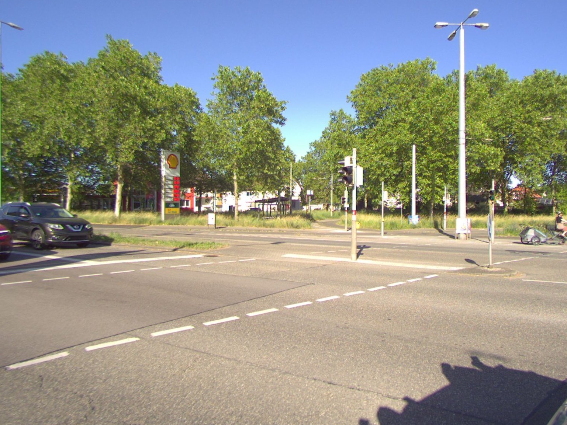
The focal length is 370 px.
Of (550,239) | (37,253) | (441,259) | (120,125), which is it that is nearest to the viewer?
(441,259)

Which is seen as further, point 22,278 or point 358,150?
point 358,150

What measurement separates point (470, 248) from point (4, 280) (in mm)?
15653

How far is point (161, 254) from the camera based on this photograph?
1231 cm

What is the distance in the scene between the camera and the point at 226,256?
11.9 metres

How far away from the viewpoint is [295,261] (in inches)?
423

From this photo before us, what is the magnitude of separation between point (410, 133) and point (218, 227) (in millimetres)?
19852

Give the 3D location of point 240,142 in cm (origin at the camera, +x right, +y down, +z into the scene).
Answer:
(-360, -567, 3059)

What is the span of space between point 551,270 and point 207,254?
9.97 m

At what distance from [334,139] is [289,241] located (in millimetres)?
30509

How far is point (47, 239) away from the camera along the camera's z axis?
13.2 m

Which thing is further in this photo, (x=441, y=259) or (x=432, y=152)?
(x=432, y=152)

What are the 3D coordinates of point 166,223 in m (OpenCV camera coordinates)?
(-10.81, 0.98, 34.36)

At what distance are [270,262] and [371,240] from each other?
9.89m

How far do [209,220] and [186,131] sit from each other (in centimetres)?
1150

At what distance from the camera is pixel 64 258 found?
11231 millimetres

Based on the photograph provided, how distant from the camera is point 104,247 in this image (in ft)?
46.4

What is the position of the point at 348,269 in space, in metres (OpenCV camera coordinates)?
(1.66, 1.39, 9.26)

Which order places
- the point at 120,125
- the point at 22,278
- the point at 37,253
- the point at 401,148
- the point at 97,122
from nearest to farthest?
the point at 22,278
the point at 37,253
the point at 97,122
the point at 120,125
the point at 401,148

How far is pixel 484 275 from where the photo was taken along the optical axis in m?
8.36

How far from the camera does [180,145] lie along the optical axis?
32.7 metres

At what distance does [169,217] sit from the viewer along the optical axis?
118 feet

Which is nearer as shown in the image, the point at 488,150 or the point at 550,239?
the point at 550,239
